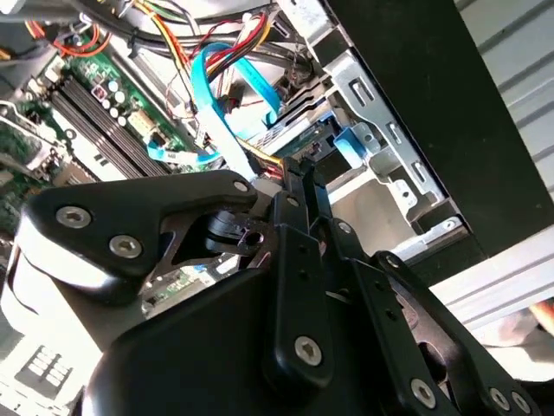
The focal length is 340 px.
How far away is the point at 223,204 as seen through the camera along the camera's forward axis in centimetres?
10.3

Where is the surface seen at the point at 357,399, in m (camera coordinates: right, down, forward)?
(0.016, 0.038, 0.067)

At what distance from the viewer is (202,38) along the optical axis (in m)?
0.234

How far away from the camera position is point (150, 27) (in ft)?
0.804

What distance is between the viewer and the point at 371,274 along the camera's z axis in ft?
0.320

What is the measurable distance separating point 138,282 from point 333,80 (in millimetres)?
109

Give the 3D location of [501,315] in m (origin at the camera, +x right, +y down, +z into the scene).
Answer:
(0.271, 0.130, 0.407)

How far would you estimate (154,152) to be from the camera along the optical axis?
0.271 m

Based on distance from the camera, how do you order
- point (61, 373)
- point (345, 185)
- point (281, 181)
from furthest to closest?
point (61, 373) > point (345, 185) > point (281, 181)

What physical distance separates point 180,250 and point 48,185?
0.310m

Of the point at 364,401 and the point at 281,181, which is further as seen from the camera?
the point at 281,181

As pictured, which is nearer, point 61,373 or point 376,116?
point 376,116

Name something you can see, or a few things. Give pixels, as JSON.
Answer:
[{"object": "coloured cables", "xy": [235, 61]}]

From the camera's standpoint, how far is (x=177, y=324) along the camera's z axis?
0.064m

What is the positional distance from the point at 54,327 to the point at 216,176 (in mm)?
60

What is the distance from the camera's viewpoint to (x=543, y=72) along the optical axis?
283mm

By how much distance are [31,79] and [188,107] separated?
0.423ft

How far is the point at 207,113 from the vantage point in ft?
0.452
